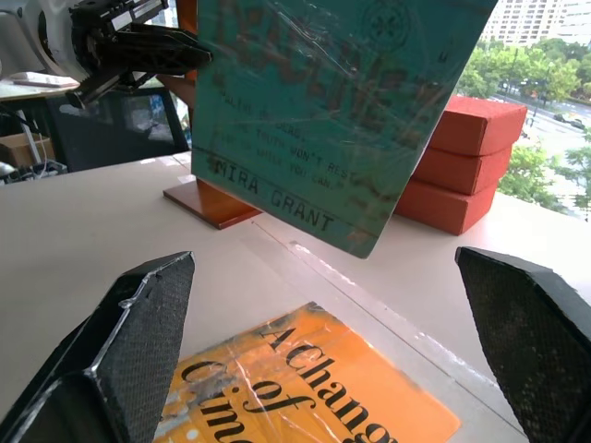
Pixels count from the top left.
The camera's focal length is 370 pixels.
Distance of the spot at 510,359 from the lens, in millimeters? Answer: 76
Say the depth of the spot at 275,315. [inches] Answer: 13.1
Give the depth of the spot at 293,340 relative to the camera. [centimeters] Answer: 29.1
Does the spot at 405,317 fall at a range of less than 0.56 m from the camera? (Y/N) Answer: Y
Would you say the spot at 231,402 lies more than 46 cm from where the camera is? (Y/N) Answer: N
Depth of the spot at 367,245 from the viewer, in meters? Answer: 0.290
